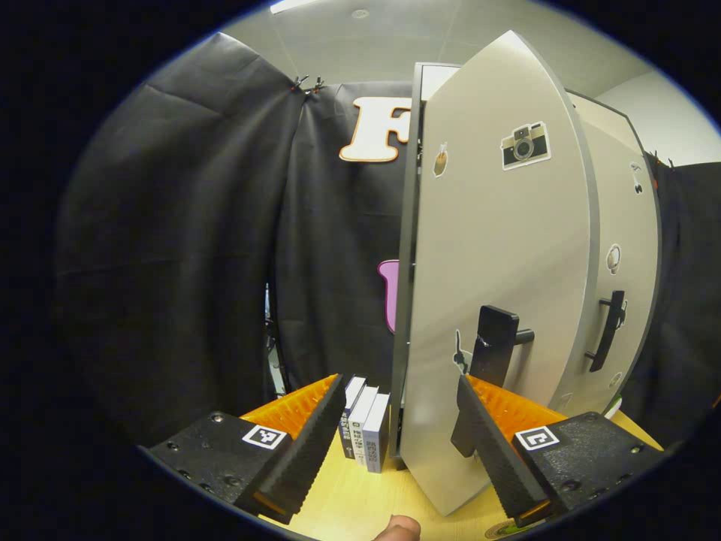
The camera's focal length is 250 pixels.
**farther from camera: the spot at pixel [351, 344] than the spot at pixel [221, 398]? Return a boolean.**
true

**Tell which is farther away: the spot at pixel [420, 178] or the spot at pixel [266, 341].**
the spot at pixel [266, 341]

**What's the distance from my viewpoint to the spot at pixel [297, 288]? Give it in mm.**
about 727 mm

**Based on this photo, what's the distance between the spot at pixel [417, 297] and the spot at pixel [233, 158]? Give it in mm.**
about 562 mm

**Hey, which is nearer the camera, the spot at pixel [233, 158] or the spot at pixel [417, 297]?**
the spot at pixel [417, 297]

